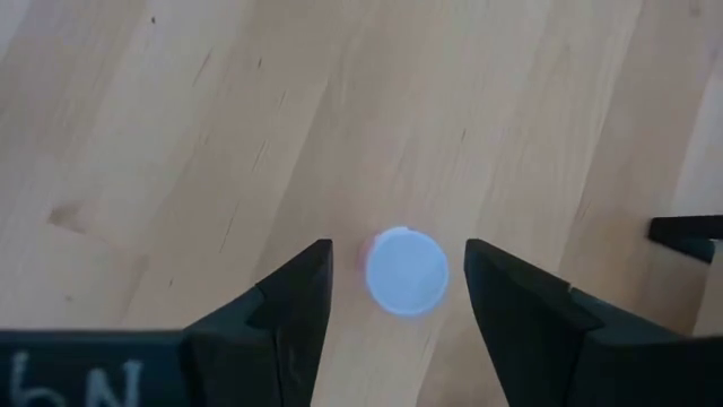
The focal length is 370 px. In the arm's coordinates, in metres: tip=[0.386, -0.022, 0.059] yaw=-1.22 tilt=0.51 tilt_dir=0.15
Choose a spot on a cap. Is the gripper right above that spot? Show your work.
Cap: at (407, 271)
Going straight down, the gripper lands at: (391, 264)
Offset right in the picture: about 0.005 m
Offset up in the picture: about -0.003 m
Picture right, in the arm's axes = (cos(yaw), sin(yaw)) = (cos(-1.22), sin(-1.22)) = (0.344, -0.939)
Picture up, in the arm's axes = (-sin(yaw), cos(yaw)) = (0.939, 0.344)
Move = offset right * picture right + offset up * picture up = 0.005 * (0.344, -0.939) + (-0.003) * (0.939, 0.344) = (-0.001, -0.006) m
New position = tip + move = (0.386, -0.022) + (-0.001, -0.006) = (0.385, -0.028) m
Length of the move = sqrt((-0.001)^2 + (-0.006)^2) = 0.006 m
Lined up (within 0.02 m)? 0.006 < 0.02, so yes
